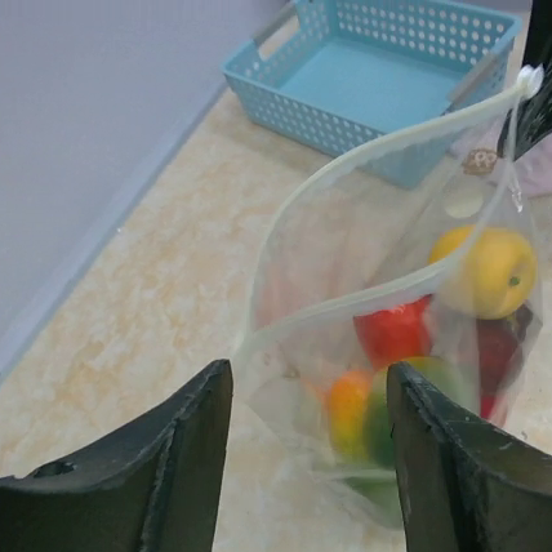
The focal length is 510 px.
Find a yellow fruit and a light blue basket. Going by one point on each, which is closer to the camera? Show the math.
Yellow fruit: pixel (494, 280), depth ~ 29.8 cm
Light blue basket: pixel (368, 70), depth ~ 67.3 cm
Depths: 29.8 < 67.3
Closer to the camera: yellow fruit
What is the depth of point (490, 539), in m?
0.064
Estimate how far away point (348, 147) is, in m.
0.560
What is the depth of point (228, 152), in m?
0.661
